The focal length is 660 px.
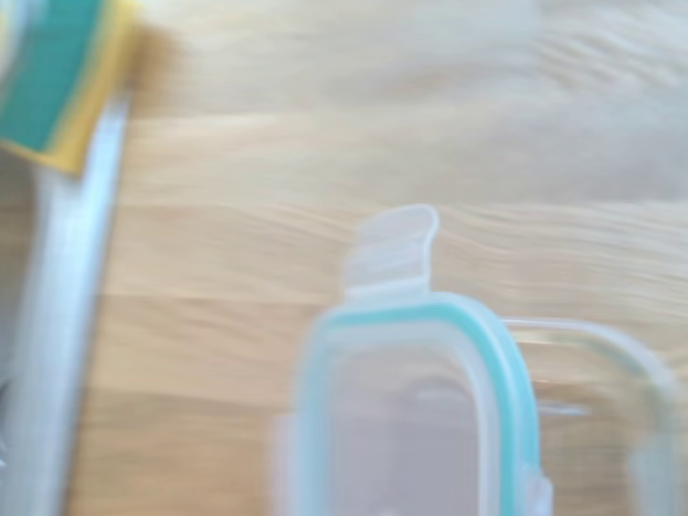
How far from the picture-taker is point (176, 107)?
0.389 meters

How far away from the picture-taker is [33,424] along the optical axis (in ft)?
1.198

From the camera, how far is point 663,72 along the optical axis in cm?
30.5

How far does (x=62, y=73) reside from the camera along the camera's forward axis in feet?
1.303

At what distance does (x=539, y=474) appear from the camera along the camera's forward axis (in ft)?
0.926

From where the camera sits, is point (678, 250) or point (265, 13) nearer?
point (678, 250)

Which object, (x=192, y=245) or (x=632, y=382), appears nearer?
(x=632, y=382)

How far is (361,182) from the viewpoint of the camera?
0.339 metres

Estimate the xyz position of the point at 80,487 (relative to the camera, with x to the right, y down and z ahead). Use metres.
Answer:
(-0.138, 0.121, 0.352)

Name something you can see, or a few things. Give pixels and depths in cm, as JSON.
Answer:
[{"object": "pale strip", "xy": [67, 313], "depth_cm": 37.8}, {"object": "lid", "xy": [406, 417], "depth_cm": 30.5}, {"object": "food container", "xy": [621, 400], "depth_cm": 27.9}]

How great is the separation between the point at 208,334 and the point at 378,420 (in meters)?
0.102

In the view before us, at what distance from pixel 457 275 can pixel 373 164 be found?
0.241 ft

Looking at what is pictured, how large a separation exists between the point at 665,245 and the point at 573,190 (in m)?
0.046

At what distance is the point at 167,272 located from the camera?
0.366 m

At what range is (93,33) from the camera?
39.5 centimetres

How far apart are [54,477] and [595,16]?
0.360m

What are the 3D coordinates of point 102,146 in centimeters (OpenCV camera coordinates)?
(-14.3, -6.6, 39.7)
